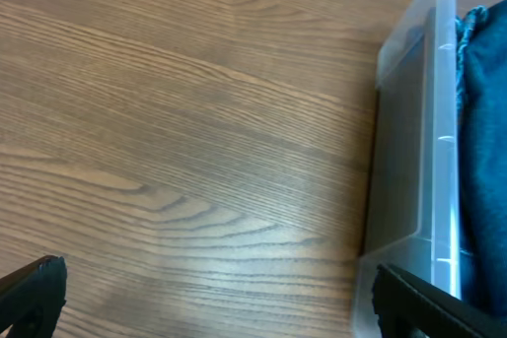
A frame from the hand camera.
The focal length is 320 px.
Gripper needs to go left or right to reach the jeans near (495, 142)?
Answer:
right
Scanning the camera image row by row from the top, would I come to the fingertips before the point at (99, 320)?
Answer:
yes
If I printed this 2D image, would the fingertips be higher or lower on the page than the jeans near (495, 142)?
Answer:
lower
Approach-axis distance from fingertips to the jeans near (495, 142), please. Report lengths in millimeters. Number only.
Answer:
140
